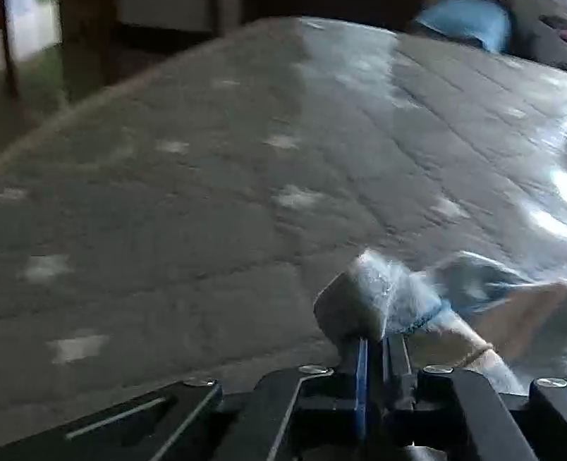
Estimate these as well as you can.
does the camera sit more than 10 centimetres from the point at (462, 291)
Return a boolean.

true

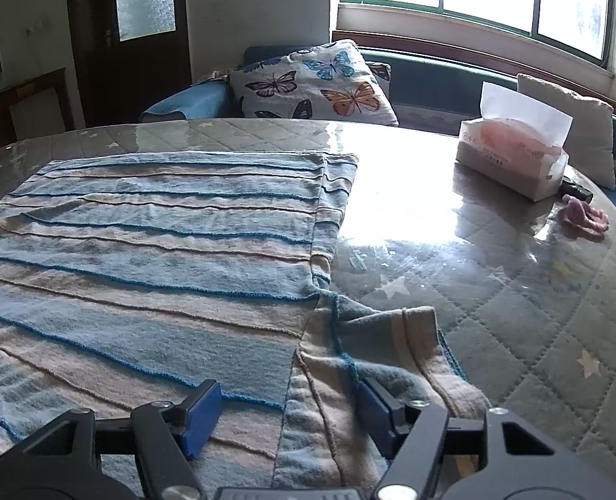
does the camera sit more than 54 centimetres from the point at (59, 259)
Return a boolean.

false

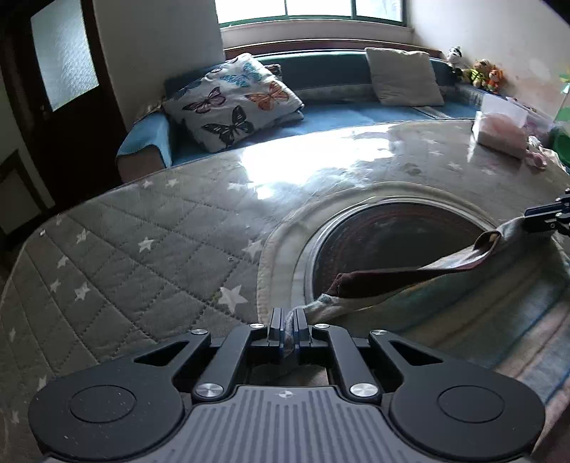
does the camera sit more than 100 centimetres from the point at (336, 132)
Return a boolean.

false

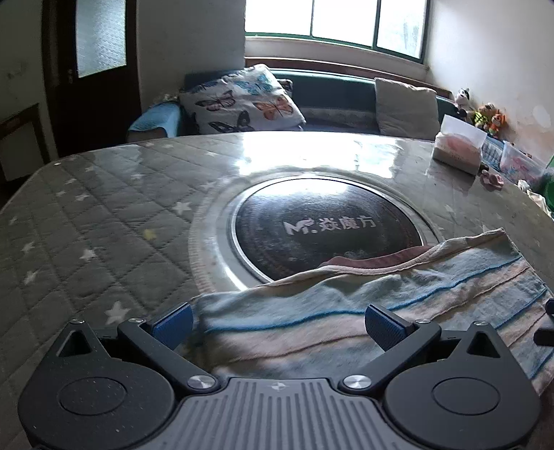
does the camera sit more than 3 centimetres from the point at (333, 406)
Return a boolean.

true

